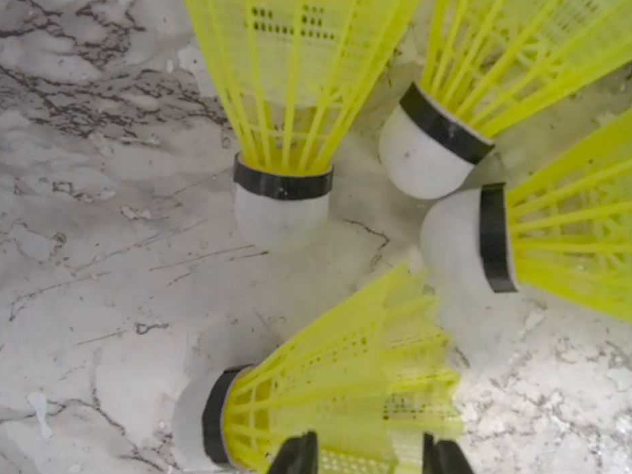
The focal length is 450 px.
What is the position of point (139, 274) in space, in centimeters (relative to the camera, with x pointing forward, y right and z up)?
(15.5, -5.6, -1.1)

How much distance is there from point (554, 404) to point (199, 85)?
0.141m

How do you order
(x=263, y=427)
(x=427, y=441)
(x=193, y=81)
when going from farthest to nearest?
(x=193, y=81) → (x=263, y=427) → (x=427, y=441)

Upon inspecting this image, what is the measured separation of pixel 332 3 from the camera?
0.308 feet

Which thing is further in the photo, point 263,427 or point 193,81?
point 193,81

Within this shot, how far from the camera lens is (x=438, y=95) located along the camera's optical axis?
10.6 cm

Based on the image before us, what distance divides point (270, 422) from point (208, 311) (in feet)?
0.168

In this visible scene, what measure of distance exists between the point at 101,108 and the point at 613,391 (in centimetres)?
17.6

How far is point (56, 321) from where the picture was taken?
6.46 inches

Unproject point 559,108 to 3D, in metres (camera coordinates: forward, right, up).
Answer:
(0.121, 0.070, 0.034)

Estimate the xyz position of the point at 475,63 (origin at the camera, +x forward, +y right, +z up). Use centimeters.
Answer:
(9.6, 3.6, 3.6)

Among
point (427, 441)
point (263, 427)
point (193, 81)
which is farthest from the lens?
point (193, 81)

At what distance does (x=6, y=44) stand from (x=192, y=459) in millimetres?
135

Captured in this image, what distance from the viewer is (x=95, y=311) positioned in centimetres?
16.1

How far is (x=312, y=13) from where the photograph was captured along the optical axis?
3.80 inches

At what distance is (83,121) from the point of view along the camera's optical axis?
15.3 centimetres

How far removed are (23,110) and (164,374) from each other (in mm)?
93

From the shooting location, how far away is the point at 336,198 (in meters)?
0.138

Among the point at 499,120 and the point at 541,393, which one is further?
the point at 541,393

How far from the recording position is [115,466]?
166mm

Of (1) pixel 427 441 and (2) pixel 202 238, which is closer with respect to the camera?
(1) pixel 427 441

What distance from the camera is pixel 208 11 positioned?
0.103m

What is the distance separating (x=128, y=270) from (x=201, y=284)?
0.082 feet
